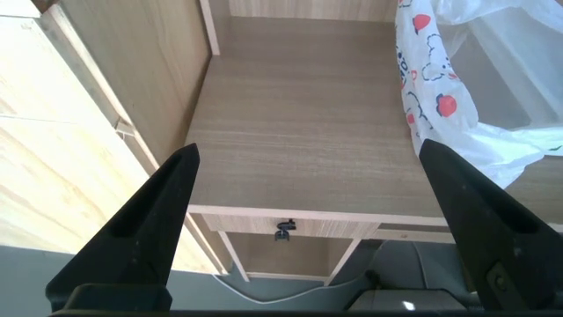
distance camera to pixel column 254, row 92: 0.517 metres
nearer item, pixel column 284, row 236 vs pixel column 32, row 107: Pixel column 32, row 107
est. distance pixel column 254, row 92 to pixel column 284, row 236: 0.254 metres
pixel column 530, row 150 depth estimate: 0.314 metres
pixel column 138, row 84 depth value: 0.351 metres
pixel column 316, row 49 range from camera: 0.589 metres
